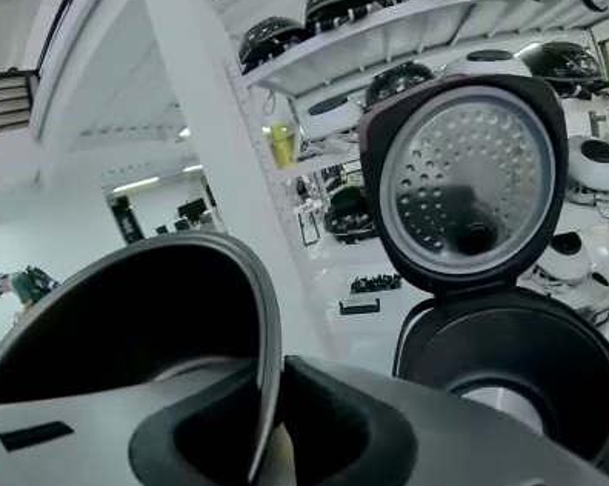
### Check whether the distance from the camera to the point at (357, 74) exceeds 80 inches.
No

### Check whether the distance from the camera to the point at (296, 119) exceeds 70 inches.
No

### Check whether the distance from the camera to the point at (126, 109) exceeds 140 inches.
No

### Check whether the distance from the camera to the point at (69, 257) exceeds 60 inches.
Yes

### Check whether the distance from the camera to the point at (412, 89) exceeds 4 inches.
Yes

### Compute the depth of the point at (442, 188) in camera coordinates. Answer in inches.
About 10.4 inches

